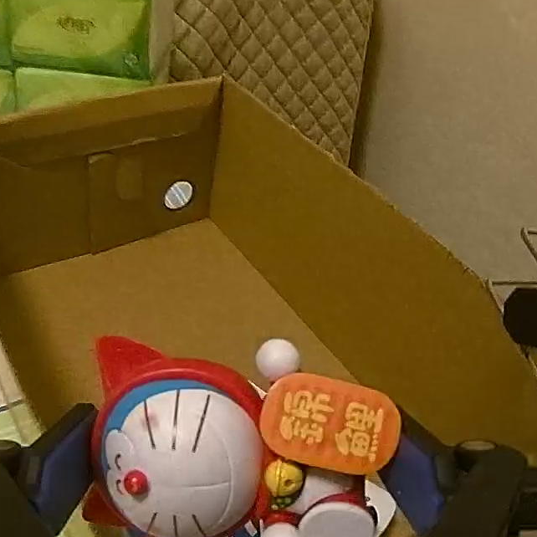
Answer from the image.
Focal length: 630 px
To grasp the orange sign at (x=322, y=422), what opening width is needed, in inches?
0.7 inches
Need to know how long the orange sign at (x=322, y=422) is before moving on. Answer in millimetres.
29 millimetres
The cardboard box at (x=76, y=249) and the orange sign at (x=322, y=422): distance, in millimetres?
369 millimetres
